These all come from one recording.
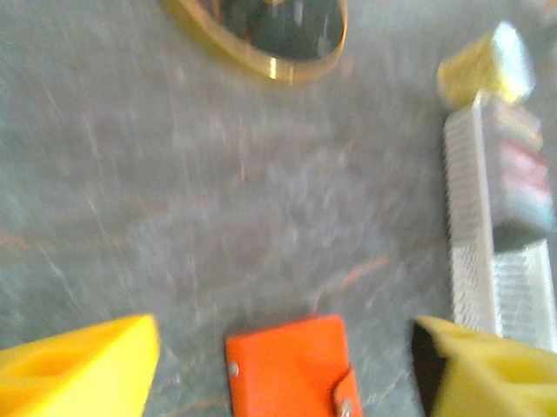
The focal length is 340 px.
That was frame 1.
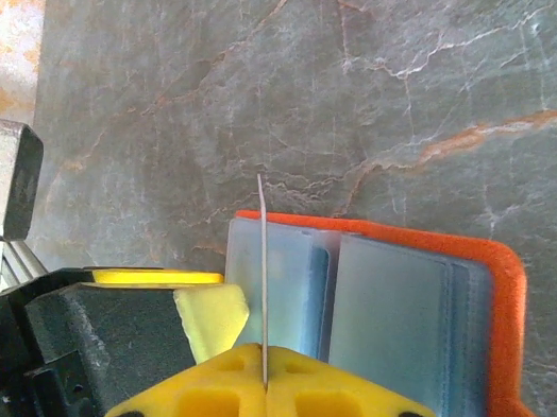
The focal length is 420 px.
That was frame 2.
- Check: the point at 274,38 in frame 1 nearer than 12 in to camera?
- Yes.
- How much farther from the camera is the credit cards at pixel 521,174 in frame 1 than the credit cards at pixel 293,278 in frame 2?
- 5.8 in.
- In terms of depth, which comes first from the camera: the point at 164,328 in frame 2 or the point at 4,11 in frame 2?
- The point at 164,328 in frame 2.
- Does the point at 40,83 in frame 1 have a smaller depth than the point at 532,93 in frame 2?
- No.
